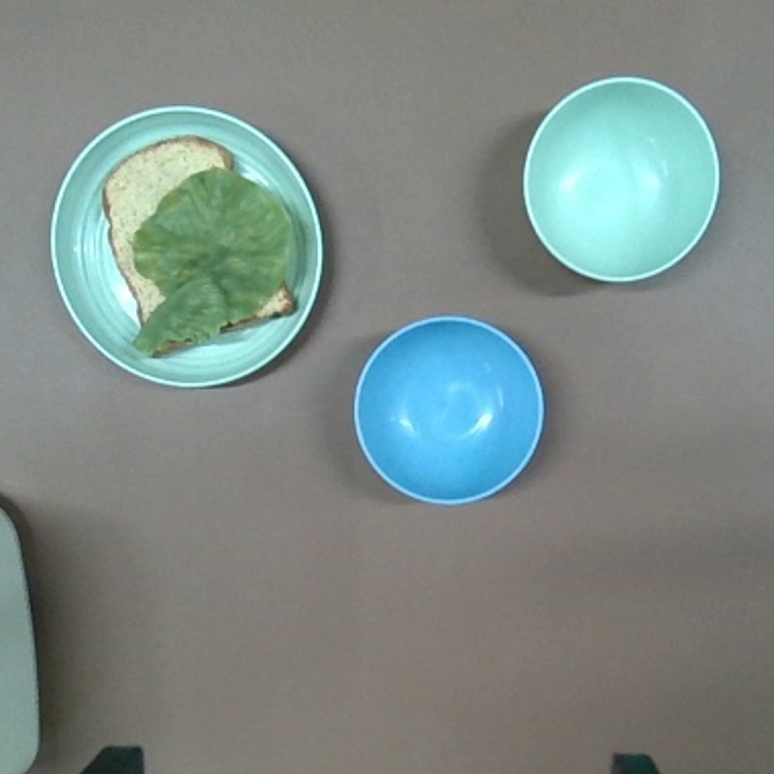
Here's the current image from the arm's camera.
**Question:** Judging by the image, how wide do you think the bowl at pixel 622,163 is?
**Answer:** 135mm

